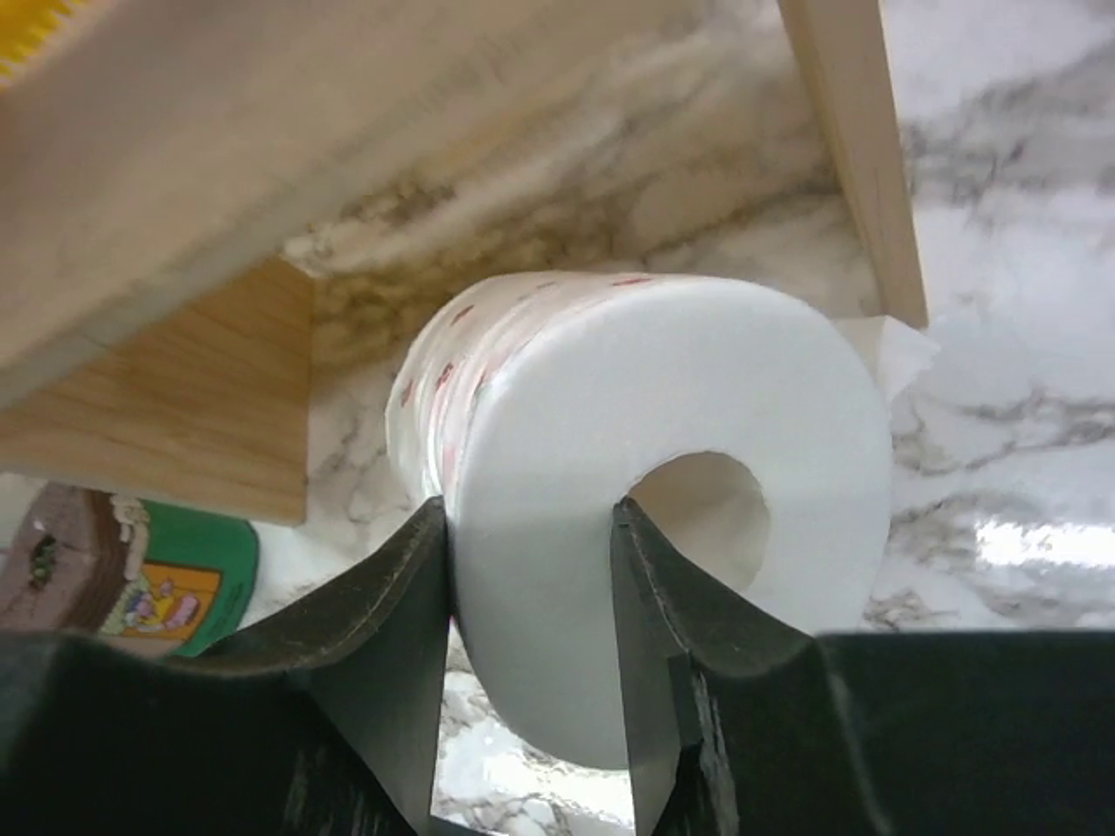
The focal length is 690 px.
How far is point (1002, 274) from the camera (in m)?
0.284
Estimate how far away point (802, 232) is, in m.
0.336
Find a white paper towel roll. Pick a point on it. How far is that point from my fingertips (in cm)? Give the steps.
Where the fingertips would meet: at (534, 512), depth ≈ 14.9 cm
White paper towel roll: at (551, 387), depth ≈ 12.6 cm
Ahead = object depth - fingertip depth = 12.6 - 14.9 = -2.3 cm
Right of the fingertips ≈ 0.4 cm
Down from the fingertips ≈ -2.6 cm
Straight-line distance = sqrt(ahead^2 + right^2 + down^2) = sqrt((-2.3)^2 + 0.4^2 + (-2.6)^2) = 3.5 cm
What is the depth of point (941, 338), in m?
0.289
